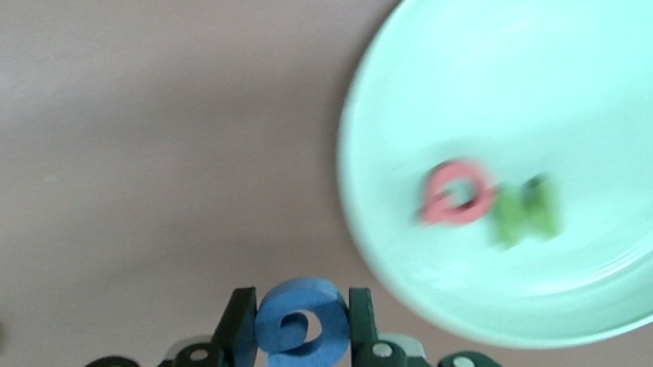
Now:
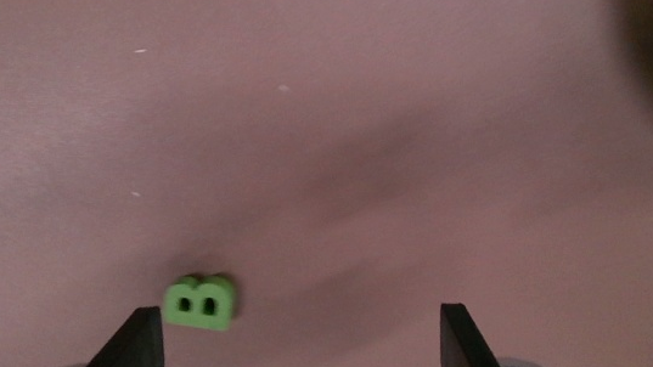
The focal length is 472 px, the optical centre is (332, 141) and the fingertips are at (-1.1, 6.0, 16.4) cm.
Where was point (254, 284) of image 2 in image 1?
[16, 328]
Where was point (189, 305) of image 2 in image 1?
out of view
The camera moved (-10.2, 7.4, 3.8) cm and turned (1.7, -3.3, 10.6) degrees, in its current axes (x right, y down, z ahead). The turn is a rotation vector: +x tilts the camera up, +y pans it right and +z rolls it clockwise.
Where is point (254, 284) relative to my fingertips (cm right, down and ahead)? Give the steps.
Same point in image 1: (16, 328)
Lens distortion: small
With the camera's turn undone = (16, 328) rotated by (-1.7, 3.3, -10.6) degrees = (89, 389)
Shift in x = 89 - 254 = -165 px
Pixels from centre = 89 - 332 = -243 px
Depth = (focal length * move right - pixels from centre * move ahead) / shift = (472 * (-10.2) - (-243) * 3.8) / (-165) = (-4814.4 - (-923.4)) / (-165) = -3891 / (-165) = 23.6 cm
Right of the camera = (x - centre x) * depth / focal length = (254 - 332) * 23.6 / 472 = -3.9 cm
Down from the camera = (y - centre y) * depth / focal length = (284 - 141) * 23.6 / 472 = 7.2 cm
Offset = (right, down, depth) - fingertips = (-3.9, 7.2, 23.6) - (-1.1, 6.0, 16.4) = (-2.8, 1.2, 7.2) cm
Between the fingers? no
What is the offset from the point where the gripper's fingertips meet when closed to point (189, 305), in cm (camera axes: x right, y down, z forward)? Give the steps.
Same point in image 1: out of view, so can't triangulate
Depth: about 23.1 cm
Right of the camera = (x - centre x) * depth / focal length = (189 - 332) * 23.1 / 472 = -7.0 cm
Down from the camera = (y - centre y) * depth / focal length = (305 - 141) * 23.1 / 472 = 8.0 cm
Offset = (right, down, depth) - fingertips = (-7.0, 8.0, 23.1) - (-1.1, 6.0, 16.4) = (-5.9, 2.0, 6.7) cm
Between the fingers? no
